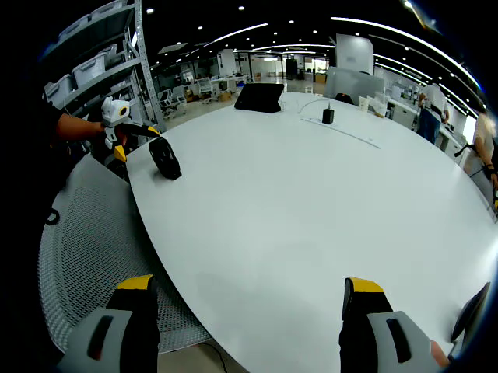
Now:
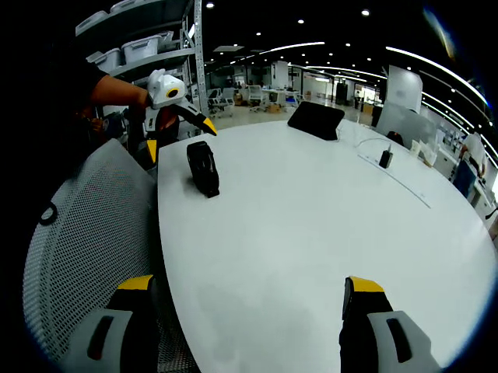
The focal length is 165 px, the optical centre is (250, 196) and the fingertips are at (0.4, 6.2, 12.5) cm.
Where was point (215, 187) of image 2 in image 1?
[177, 170]
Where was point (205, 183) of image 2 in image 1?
[168, 170]
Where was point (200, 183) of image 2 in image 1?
[164, 170]
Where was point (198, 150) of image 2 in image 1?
[157, 144]
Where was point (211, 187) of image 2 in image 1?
[174, 171]
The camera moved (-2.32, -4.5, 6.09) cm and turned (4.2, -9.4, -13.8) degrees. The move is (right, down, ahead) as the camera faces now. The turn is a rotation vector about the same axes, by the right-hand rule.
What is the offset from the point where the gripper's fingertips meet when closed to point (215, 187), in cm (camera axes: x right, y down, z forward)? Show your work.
Same point in image 1: (177, 170)
Lens distortion: too large to triangulate
Depth by eye ≈ 30.0 cm
Right of the camera ≈ -6.6 cm
Down from the camera ≈ -1.8 cm
From the fingertips = (right, down, depth) − fingertips = (-6.6, -1.8, 30.0) − (0.4, 6.2, 12.5) = (-7.0, -8.0, 17.5) cm
Between the fingers? no
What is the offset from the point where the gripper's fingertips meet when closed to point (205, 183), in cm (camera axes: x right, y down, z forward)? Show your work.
Same point in image 1: (168, 170)
Lens distortion: too large to triangulate
Depth by eye ≈ 29.6 cm
Right of the camera ≈ -8.4 cm
Down from the camera ≈ -2.4 cm
From the fingertips = (right, down, depth) − fingertips = (-8.4, -2.4, 29.6) − (0.4, 6.2, 12.5) = (-8.8, -8.6, 17.1) cm
Between the fingers? no
